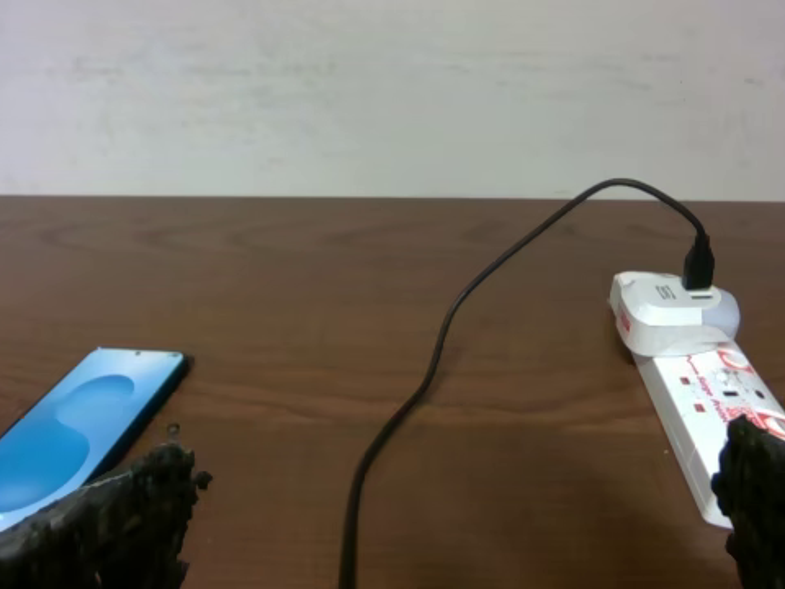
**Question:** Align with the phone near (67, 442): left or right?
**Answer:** Left.

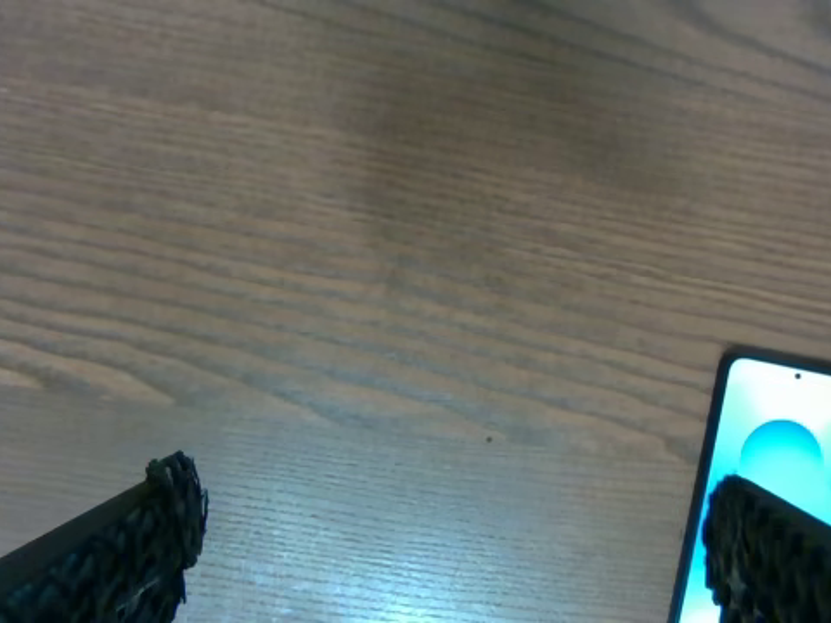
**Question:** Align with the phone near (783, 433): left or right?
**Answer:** Right.

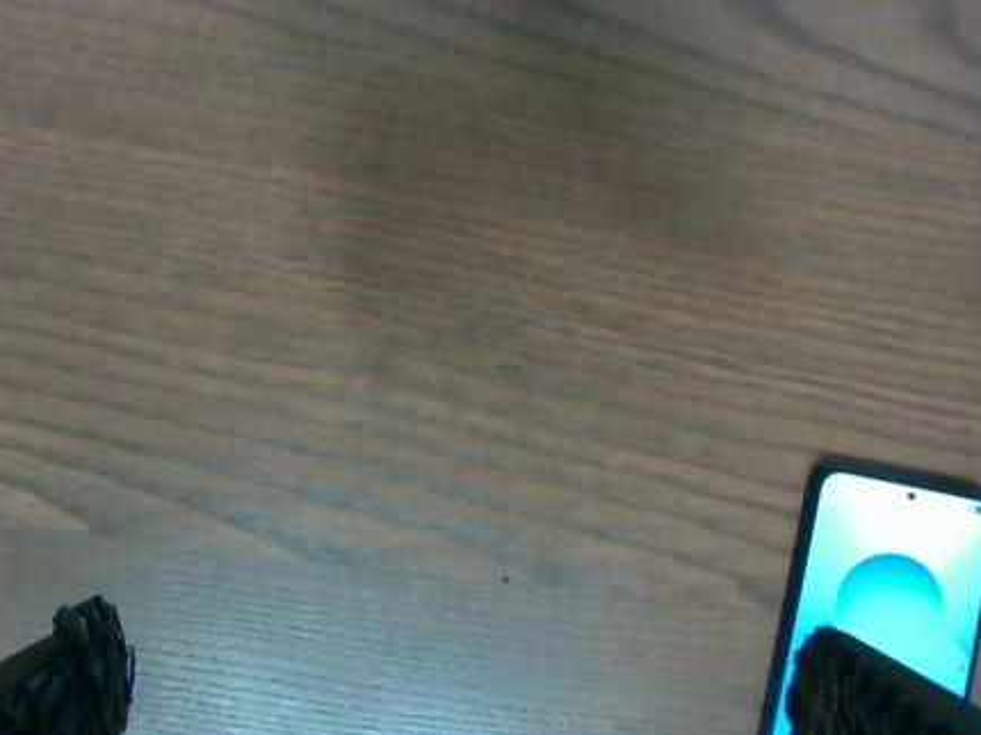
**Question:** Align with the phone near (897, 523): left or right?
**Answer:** Right.

